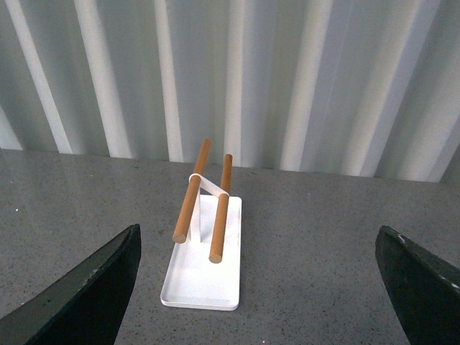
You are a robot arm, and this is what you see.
how far do the fingers have to go forward to get to the white tray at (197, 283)
In m, please. 0.205 m
You're looking through the wrist camera. How would you move to aim straight at the white tray (m)? left by 0.056 m / down by 0.272 m
